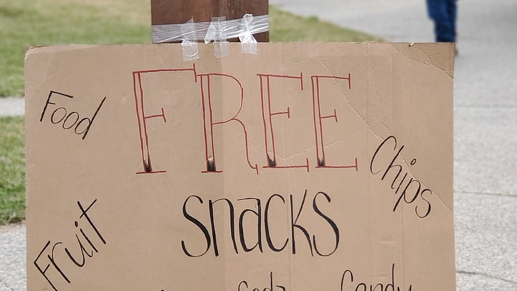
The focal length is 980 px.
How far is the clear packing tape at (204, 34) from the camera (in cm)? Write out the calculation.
Endpoints: (152, 42), (269, 29)
True size ≈ 32.7 cm
Apparent size = √((269 − 152)² + (42 − 29)²) = 118 px
Depth = focal length × true size ÷ apparent size = 980 × 32.7 ÷ 118 = 271.6 cm
